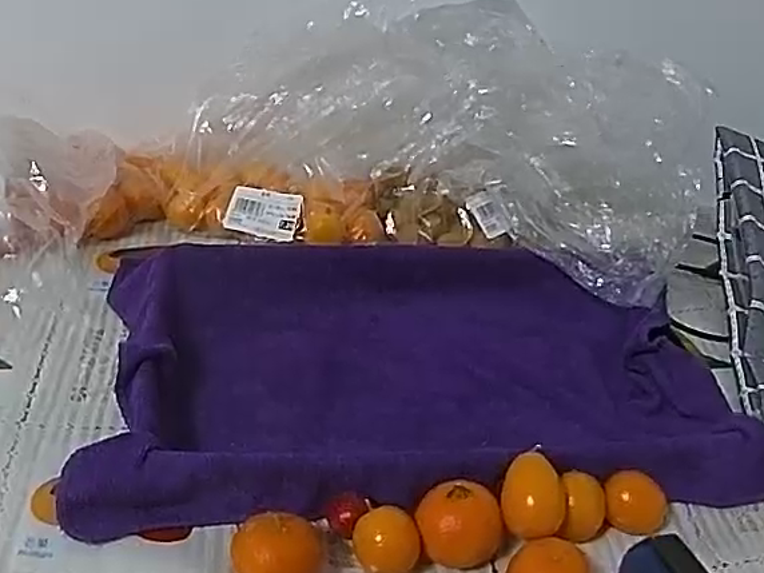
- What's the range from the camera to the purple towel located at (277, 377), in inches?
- 19.4 in
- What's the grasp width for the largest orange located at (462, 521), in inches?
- 1.5 in
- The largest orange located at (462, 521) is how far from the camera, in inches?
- 14.4 in
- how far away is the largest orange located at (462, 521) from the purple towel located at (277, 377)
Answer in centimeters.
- 16.3 cm
